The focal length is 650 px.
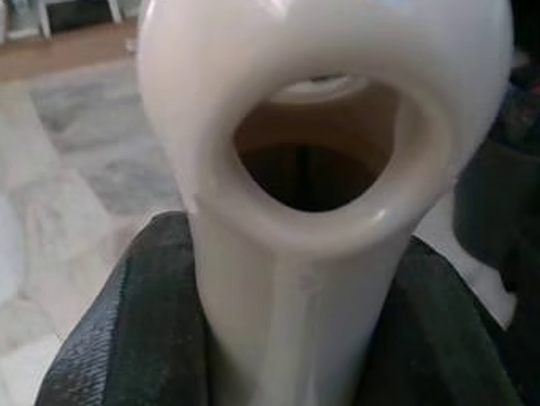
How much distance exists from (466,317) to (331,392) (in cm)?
1.7

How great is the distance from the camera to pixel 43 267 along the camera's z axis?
114.5 cm

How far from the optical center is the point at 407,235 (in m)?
0.06

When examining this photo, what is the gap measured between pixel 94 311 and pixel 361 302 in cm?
2.9

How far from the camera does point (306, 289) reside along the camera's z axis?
6.1 cm

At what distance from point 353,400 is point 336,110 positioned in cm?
3.8

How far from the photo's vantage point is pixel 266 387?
0.07 m

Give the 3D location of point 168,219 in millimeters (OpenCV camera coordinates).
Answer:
(-13, 2, 80)

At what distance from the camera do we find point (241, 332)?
0.07 metres

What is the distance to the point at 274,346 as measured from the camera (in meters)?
0.07

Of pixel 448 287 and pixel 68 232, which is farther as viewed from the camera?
pixel 68 232

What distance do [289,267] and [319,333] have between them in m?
0.01

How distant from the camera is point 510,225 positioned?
39.97 inches

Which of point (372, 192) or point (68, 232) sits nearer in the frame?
point (372, 192)

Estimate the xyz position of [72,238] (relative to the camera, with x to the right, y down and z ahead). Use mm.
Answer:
(-374, 67, 1202)

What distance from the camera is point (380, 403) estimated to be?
73mm

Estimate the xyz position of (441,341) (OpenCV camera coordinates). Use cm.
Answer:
(1.8, 1.4, 6.9)

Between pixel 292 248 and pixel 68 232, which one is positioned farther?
pixel 68 232

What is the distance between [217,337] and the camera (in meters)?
0.07

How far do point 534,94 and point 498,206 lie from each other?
185 millimetres
